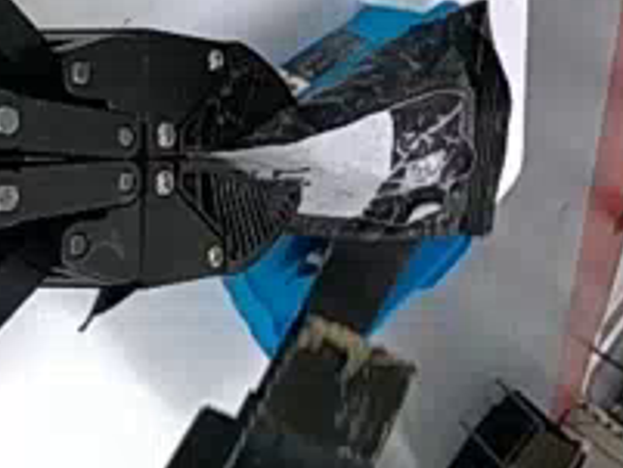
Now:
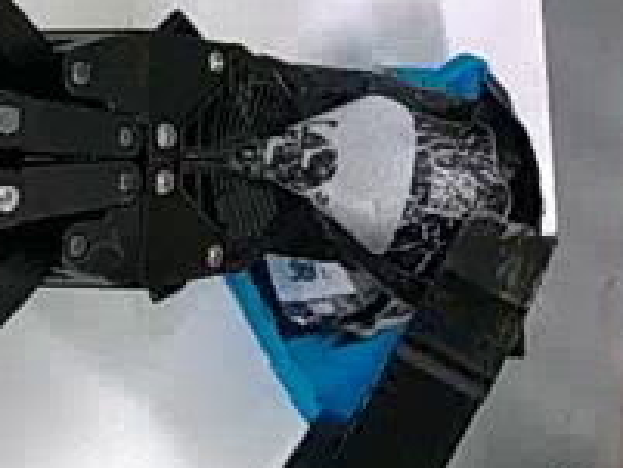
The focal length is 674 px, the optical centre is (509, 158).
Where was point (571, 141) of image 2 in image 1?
[544, 69]
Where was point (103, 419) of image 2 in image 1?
[60, 344]
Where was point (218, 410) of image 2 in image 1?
[176, 335]
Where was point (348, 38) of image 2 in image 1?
out of view
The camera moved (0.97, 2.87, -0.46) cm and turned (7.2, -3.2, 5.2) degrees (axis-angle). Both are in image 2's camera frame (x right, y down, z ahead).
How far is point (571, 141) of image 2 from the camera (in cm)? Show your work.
In image 1: (544, 69)
Lens distortion: small
With the camera's turn undone = (544, 69) rotated by (-7.2, 3.2, -5.2) degrees = (577, 149)
Parallax in y = 149 - 141 = 8 px, too small to triangulate
Estimated depth ≈ 269.5 cm
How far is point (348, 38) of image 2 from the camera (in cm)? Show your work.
In image 1: out of view, so can't triangulate
Estimated depth ≈ 48.1 cm
